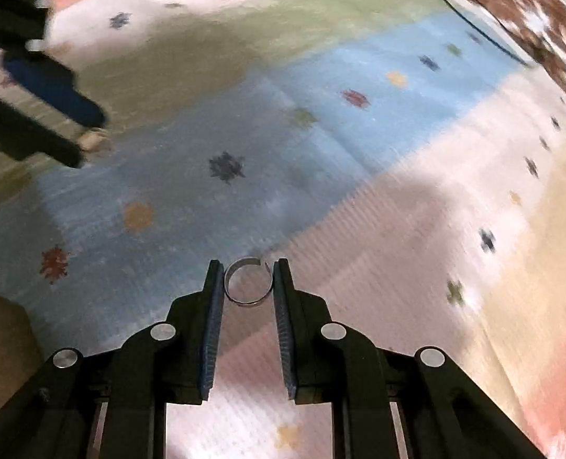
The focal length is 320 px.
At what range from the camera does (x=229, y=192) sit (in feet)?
0.586

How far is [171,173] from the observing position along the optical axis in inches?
7.00

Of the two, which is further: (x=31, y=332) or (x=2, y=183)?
(x=2, y=183)

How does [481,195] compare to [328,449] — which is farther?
[481,195]

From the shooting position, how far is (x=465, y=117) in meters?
0.234

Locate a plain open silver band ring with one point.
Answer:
(248, 286)

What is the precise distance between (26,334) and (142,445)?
5.18 inches

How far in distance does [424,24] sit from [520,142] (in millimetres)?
172

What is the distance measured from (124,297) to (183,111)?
0.124 metres

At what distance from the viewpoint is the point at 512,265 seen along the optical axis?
0.183 meters

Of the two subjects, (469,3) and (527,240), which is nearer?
(527,240)

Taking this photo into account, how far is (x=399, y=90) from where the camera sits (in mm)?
233

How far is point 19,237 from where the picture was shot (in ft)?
0.473

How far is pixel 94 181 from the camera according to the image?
0.167 meters

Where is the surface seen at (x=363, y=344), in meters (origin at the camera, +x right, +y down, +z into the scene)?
(0.021, 0.030, 0.079)

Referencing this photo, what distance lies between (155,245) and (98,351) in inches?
2.56

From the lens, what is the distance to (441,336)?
6.22 inches

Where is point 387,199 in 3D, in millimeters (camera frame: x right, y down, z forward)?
(63, -17, 188)
